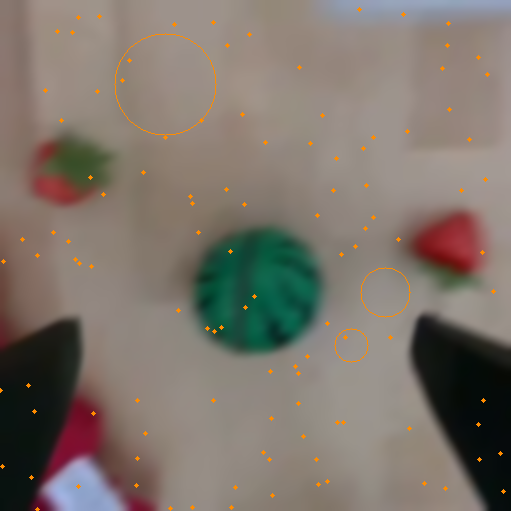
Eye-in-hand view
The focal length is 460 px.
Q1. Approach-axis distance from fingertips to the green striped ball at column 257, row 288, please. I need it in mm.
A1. 88 mm

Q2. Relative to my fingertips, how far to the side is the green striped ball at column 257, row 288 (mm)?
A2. Right: 14 mm

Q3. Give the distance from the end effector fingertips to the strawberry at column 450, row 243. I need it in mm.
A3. 160 mm

